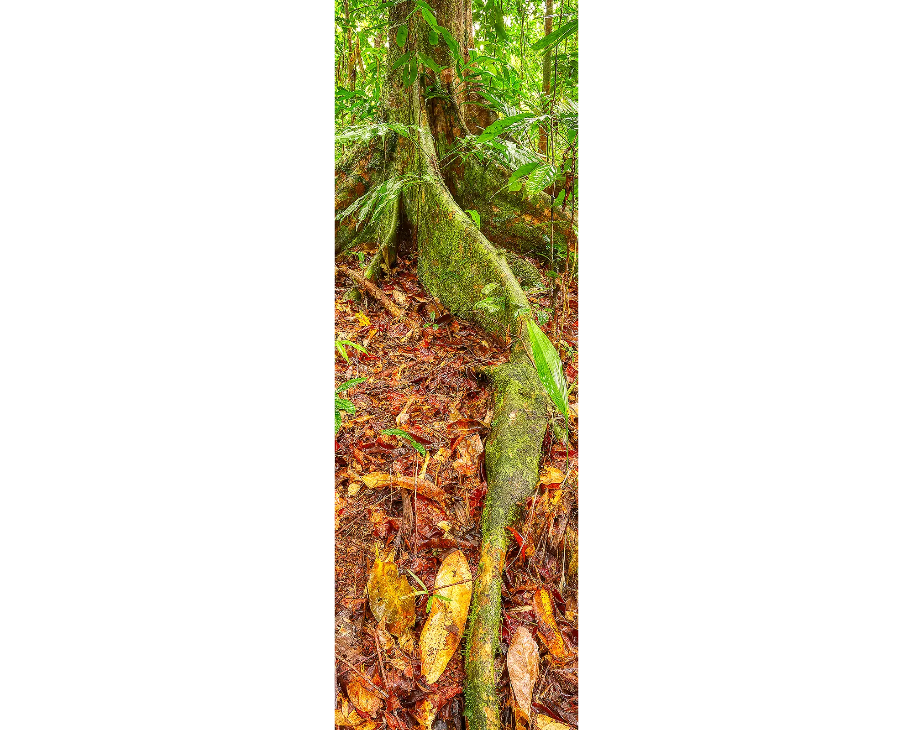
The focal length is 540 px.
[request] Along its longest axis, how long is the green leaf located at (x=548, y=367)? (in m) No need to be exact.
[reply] 0.3
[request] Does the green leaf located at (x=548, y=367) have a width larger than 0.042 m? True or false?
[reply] True.
